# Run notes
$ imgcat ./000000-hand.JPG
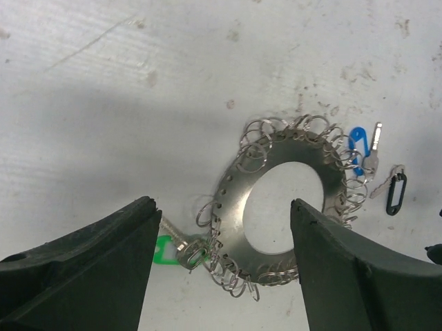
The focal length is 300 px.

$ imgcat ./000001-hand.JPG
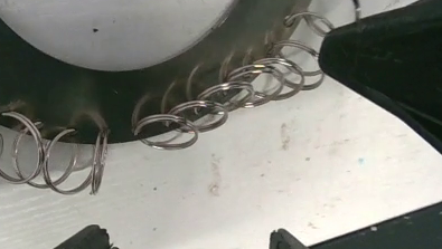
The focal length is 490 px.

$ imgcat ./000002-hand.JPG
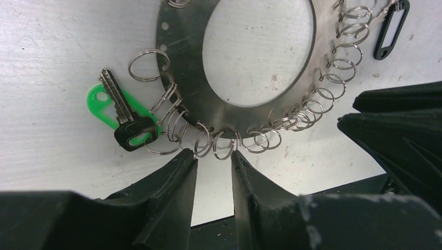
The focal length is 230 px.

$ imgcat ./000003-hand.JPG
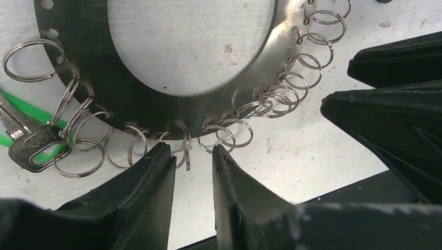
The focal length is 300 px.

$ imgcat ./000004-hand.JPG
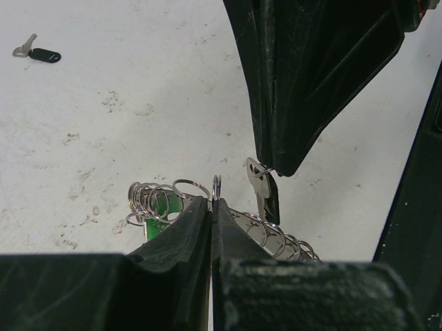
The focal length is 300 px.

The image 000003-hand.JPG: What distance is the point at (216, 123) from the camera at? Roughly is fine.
0.18 meters
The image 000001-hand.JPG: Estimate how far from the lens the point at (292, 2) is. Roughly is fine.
0.18 meters
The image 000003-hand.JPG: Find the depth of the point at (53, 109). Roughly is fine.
0.13 meters
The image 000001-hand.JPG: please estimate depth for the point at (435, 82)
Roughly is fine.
0.12 meters
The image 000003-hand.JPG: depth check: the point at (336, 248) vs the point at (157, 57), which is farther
the point at (157, 57)
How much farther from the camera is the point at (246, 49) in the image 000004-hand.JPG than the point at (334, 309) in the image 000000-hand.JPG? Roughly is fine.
0.04 meters
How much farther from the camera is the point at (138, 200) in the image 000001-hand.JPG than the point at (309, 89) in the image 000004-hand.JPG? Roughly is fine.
0.07 meters
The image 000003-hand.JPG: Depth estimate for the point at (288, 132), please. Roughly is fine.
0.22 meters
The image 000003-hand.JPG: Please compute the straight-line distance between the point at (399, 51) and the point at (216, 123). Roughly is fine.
0.10 meters
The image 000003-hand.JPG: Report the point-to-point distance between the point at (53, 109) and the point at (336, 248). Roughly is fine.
0.13 meters
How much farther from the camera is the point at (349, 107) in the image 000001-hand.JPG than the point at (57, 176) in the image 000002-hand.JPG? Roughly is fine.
0.08 meters
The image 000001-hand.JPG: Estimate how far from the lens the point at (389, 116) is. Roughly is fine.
0.23 meters
